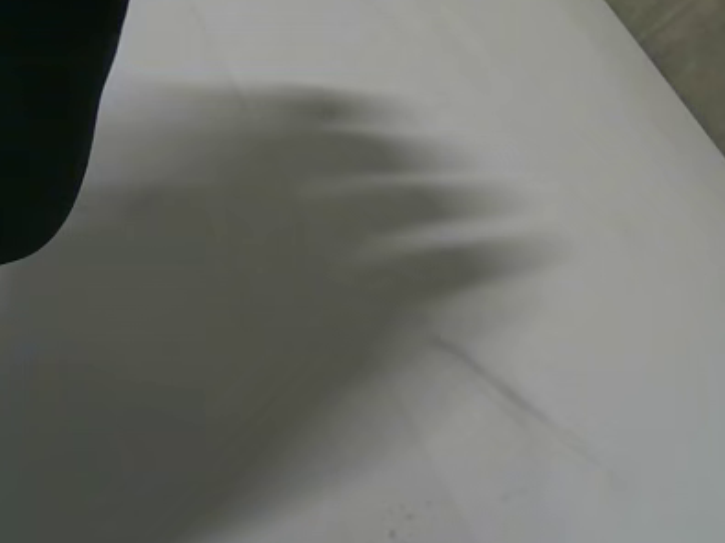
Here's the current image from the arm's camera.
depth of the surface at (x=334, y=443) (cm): 15.7
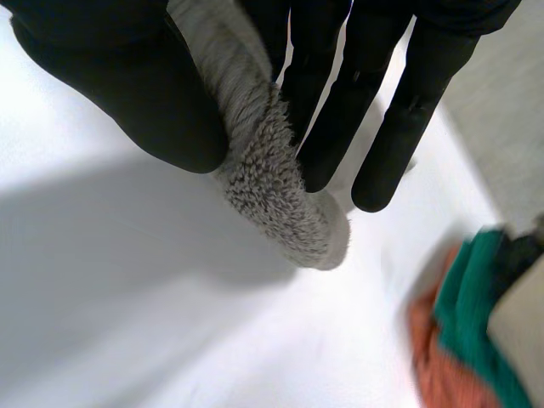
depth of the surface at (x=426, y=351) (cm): 27.5
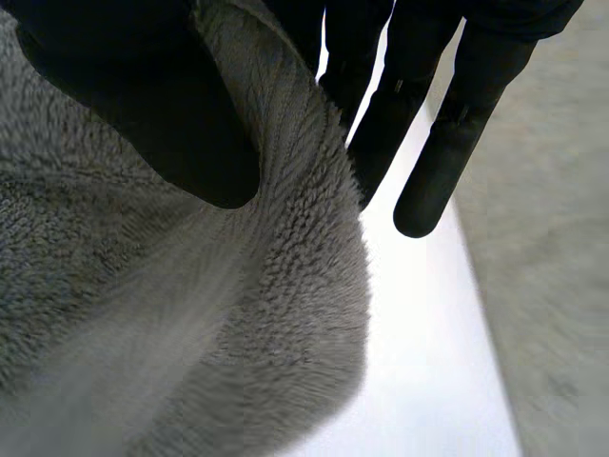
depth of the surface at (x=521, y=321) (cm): 51.9
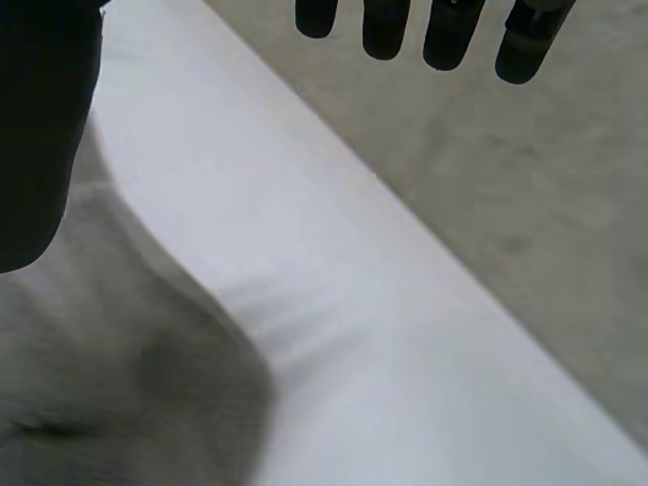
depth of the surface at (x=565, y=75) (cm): 59.7
